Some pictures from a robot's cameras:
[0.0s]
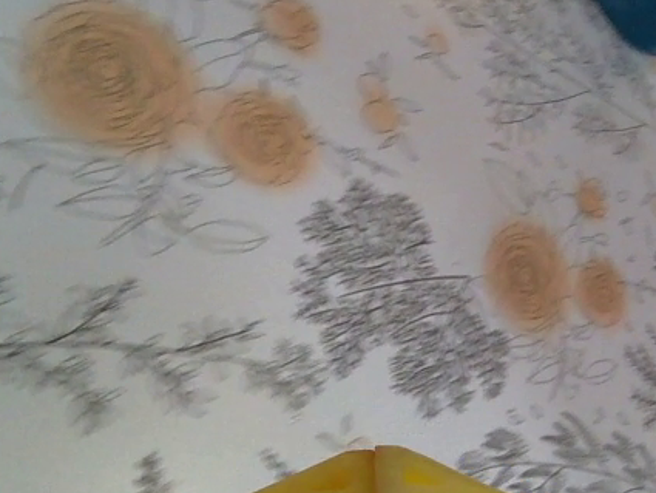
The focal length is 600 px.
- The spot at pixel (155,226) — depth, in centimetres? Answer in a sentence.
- The spot at pixel (155,226) lies at roughly 15.0 cm from the camera.
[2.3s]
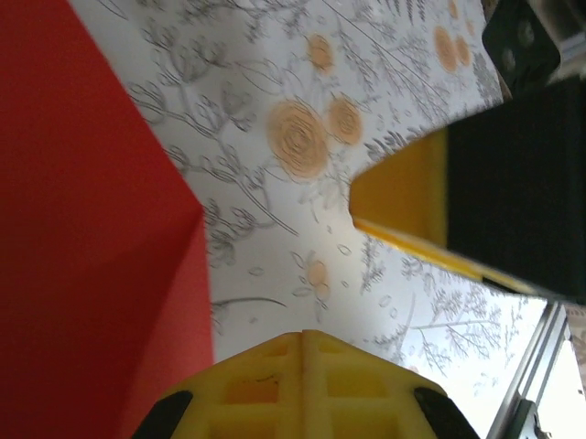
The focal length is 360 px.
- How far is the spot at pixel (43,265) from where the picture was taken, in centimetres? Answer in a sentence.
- From where the picture was taken, the spot at pixel (43,265) is about 9.5 cm away.
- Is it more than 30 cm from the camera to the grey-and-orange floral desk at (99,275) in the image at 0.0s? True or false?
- False.
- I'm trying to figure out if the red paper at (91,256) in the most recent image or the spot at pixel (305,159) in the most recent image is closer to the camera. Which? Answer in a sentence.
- Checking the red paper at (91,256) in the most recent image against the spot at pixel (305,159) in the most recent image, the one with less depth is the red paper at (91,256) in the most recent image.
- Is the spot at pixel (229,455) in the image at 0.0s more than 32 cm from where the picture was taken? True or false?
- False.
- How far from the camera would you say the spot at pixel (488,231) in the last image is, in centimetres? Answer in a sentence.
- The estimated depth of the spot at pixel (488,231) in the last image from the camera is 9.2 cm.
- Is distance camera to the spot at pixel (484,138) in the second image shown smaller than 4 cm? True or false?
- False.
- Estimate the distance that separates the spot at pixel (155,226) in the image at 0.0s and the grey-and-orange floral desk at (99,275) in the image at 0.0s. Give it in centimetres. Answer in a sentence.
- The Euclidean distance from the spot at pixel (155,226) in the image at 0.0s to the grey-and-orange floral desk at (99,275) in the image at 0.0s measures 1.8 cm.
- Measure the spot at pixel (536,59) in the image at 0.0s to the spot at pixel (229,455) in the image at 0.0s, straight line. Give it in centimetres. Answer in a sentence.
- The direct distance between the spot at pixel (536,59) in the image at 0.0s and the spot at pixel (229,455) in the image at 0.0s works out to 19.2 cm.
